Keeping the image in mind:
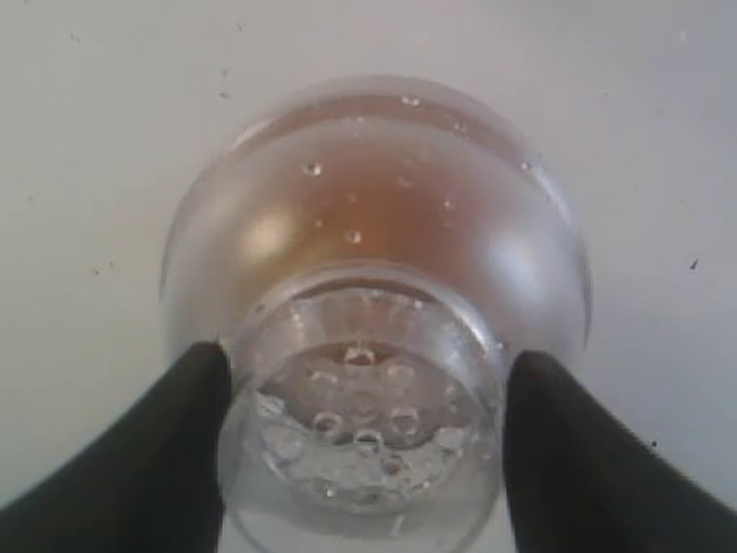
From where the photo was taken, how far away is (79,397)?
1.086 ft

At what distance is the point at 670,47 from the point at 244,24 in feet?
0.59

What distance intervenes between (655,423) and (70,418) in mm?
242

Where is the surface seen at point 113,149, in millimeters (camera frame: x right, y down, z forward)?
(-106, -53, 326)

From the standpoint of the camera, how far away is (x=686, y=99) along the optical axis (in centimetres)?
33.3

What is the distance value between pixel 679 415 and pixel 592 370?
0.134 ft

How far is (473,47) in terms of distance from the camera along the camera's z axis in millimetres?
329

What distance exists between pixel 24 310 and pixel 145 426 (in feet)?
0.85

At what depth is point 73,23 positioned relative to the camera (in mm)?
323

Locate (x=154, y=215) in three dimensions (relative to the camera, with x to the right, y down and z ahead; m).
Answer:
(-0.089, -0.025, 0.328)

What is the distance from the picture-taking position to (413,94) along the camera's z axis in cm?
32.8

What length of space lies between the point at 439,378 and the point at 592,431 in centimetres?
2.2

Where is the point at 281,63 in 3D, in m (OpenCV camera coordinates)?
(-0.036, -0.089, 0.326)

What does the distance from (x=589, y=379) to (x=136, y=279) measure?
7.59 inches

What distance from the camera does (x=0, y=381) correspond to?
330mm

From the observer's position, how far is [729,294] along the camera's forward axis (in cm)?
33.8

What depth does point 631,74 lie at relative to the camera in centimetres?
33.2

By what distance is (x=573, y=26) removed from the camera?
0.33m
